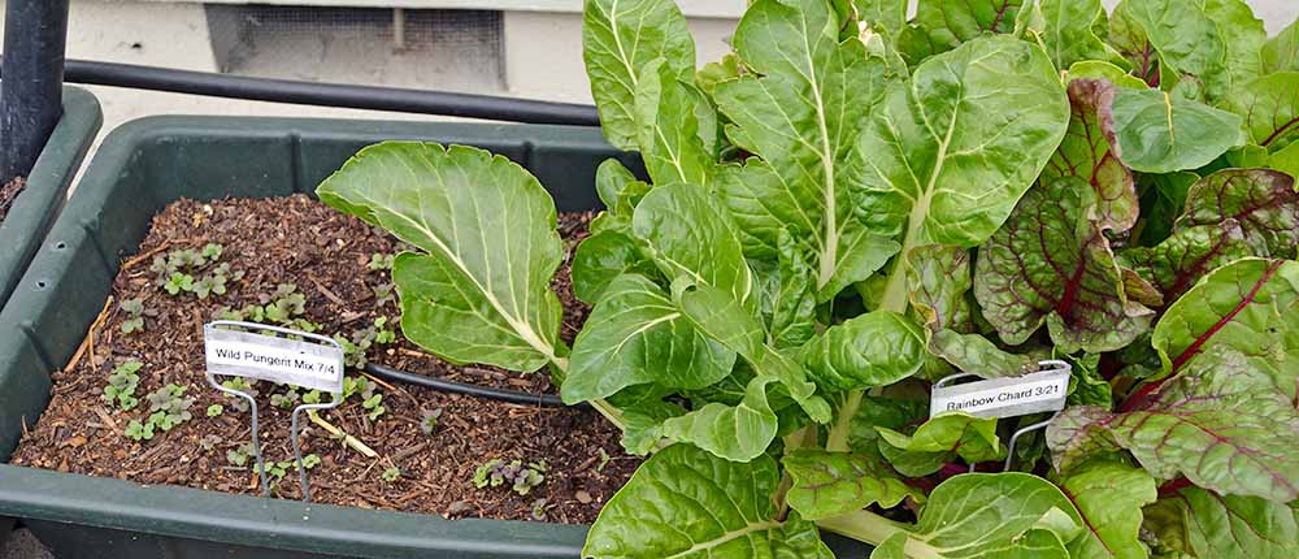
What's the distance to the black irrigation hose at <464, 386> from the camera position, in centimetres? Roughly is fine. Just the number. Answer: 142
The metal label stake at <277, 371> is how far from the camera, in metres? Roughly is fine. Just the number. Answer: 1.28
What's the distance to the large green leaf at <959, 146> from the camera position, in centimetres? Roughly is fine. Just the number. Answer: 120
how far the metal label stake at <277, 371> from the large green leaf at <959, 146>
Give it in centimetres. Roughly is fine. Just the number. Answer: 45
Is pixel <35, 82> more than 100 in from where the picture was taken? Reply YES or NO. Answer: NO
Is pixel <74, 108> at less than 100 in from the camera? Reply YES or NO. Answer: YES
